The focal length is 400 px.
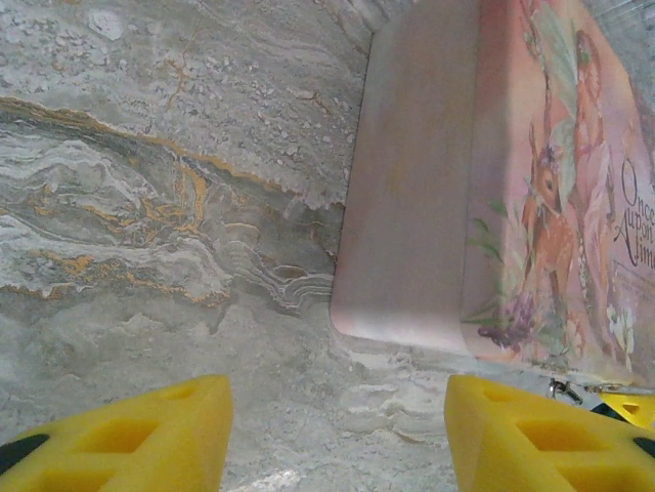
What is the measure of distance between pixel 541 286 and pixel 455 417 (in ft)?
0.246

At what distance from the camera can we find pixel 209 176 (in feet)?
0.521

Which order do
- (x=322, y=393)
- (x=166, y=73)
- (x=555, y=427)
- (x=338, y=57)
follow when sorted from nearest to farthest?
(x=555, y=427) < (x=166, y=73) < (x=322, y=393) < (x=338, y=57)

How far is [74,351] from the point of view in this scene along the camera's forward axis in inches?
4.95

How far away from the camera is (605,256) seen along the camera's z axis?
7.31 inches

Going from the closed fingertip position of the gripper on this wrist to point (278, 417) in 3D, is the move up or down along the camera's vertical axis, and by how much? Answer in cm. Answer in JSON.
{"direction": "down", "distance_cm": 3.7}

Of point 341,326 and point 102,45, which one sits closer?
point 102,45

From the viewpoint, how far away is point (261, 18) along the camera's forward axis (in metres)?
0.180

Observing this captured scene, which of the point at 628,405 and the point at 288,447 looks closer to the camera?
the point at 288,447

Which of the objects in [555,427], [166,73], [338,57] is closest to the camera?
[555,427]

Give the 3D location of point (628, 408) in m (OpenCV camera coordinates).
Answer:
(0.143, 0.078, 0.192)

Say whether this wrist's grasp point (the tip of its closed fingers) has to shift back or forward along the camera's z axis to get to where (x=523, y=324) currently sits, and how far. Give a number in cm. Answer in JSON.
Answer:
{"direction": "forward", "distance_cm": 3.7}

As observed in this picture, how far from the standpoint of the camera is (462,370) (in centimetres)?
25.1

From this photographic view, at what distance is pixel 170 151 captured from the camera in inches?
5.90

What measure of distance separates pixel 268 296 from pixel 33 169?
0.093m

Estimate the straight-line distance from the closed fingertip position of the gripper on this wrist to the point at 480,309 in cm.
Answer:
5.9

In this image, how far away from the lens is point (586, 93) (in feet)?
0.620

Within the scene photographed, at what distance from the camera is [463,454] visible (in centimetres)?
8.3

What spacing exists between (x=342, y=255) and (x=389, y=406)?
0.085 metres

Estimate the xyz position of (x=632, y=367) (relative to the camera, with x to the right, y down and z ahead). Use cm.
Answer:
(14.8, 5.9, 19.6)

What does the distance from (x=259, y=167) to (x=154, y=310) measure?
0.236 feet

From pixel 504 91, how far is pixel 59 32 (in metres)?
0.151

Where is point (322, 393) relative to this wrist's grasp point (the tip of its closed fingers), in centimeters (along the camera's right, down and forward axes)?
(-0.6, 3.2, 9.0)

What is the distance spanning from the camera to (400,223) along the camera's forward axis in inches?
6.44

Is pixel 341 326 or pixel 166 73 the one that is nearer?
pixel 166 73

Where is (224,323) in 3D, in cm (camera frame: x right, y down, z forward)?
(-4.2, 3.0, 15.8)

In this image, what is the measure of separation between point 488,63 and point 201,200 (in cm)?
12.0
